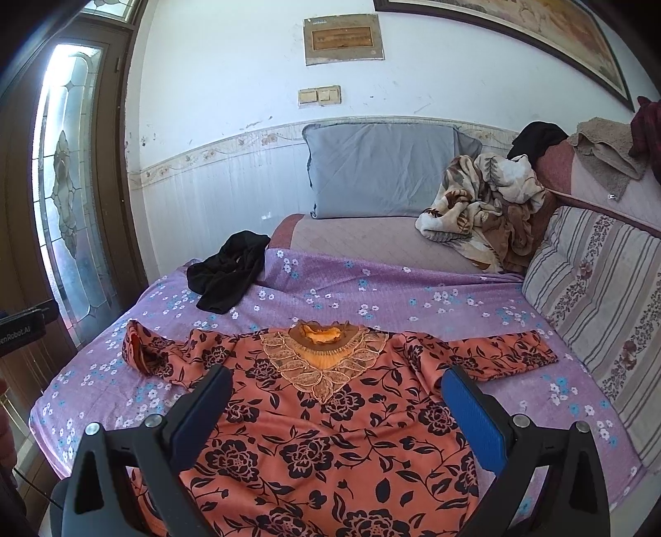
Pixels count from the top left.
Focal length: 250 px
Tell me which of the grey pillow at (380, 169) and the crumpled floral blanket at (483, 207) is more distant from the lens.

The grey pillow.

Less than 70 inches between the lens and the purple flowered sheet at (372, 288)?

Yep.

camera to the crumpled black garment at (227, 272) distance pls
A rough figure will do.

30 inches.

